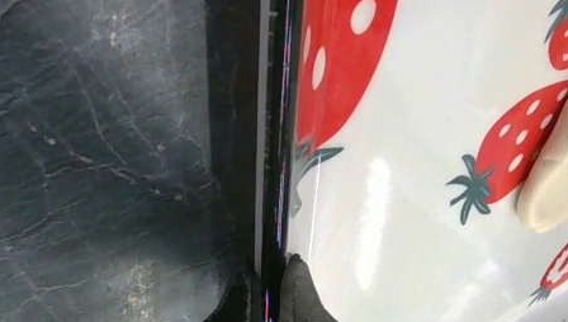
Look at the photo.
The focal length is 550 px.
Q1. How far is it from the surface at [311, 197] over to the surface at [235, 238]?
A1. 23 millimeters

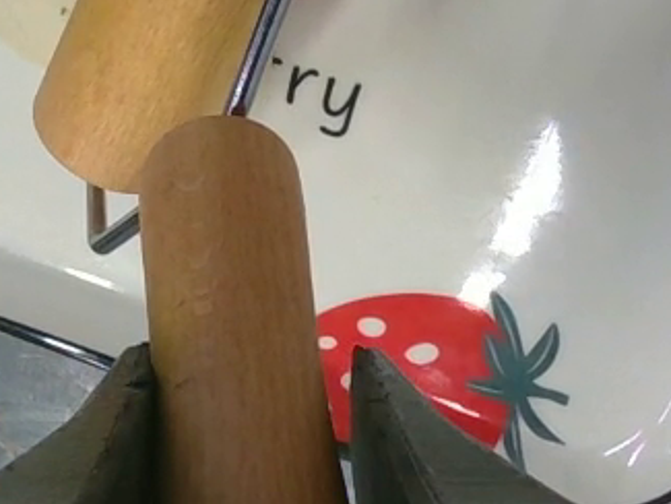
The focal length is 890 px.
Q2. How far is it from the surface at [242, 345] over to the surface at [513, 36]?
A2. 119 millimeters

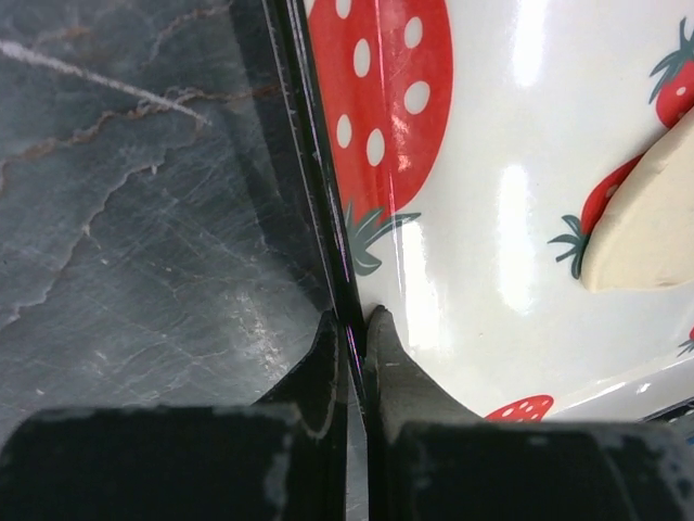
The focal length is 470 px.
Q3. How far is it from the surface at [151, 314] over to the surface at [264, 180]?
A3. 51 millimeters

